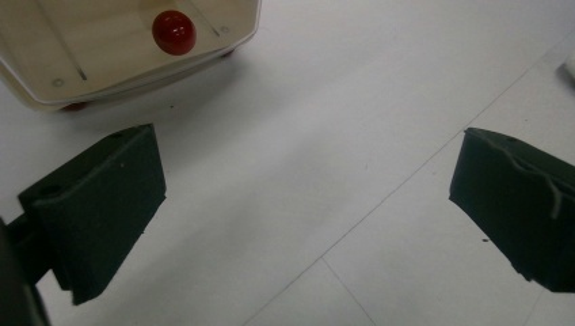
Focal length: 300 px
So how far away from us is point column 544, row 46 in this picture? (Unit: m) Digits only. 0.285
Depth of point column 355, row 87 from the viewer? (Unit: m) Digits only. 0.209
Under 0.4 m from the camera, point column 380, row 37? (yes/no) yes
